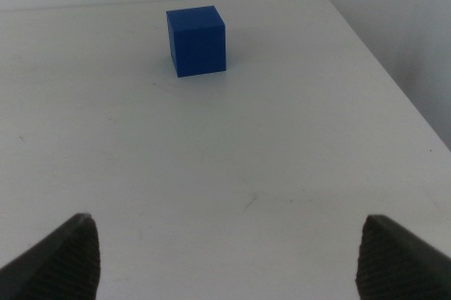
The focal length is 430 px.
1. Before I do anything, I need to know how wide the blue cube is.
5.4 cm
